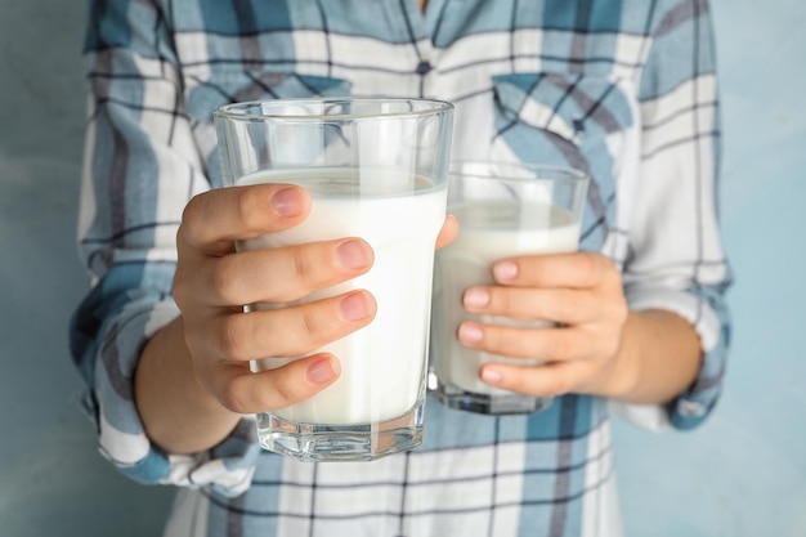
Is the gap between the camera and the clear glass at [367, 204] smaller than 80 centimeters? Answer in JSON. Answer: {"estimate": true}
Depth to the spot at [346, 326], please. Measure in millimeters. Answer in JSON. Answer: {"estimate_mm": 486}
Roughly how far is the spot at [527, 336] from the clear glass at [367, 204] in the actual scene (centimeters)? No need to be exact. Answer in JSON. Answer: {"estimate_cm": 16}
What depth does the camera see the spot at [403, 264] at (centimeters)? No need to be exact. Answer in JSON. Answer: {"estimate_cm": 51}
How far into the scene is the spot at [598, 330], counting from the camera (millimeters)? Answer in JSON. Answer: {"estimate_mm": 636}
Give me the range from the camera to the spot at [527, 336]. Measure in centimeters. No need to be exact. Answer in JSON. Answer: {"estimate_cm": 61}
